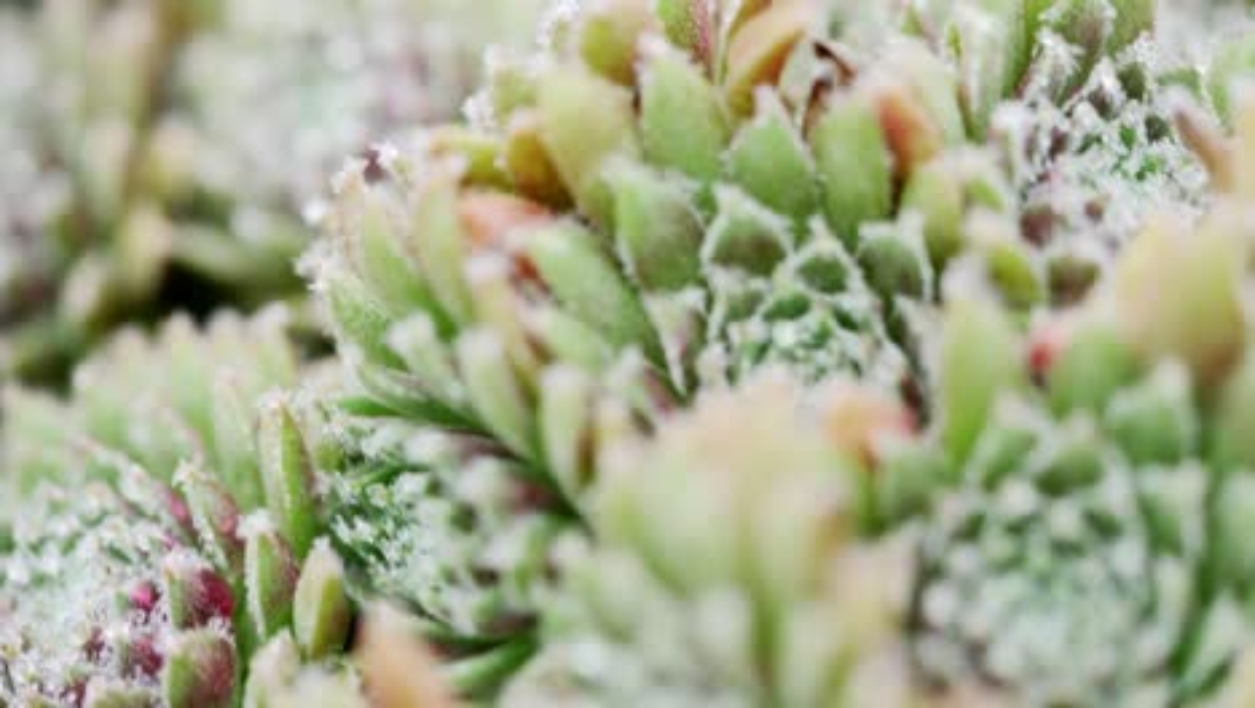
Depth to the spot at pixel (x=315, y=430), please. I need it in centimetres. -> 18.5
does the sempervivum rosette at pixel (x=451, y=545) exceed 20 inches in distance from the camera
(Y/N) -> N
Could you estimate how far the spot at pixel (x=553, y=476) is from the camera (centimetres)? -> 16.8
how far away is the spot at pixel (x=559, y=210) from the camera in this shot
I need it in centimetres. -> 17.9
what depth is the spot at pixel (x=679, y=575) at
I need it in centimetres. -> 15.2
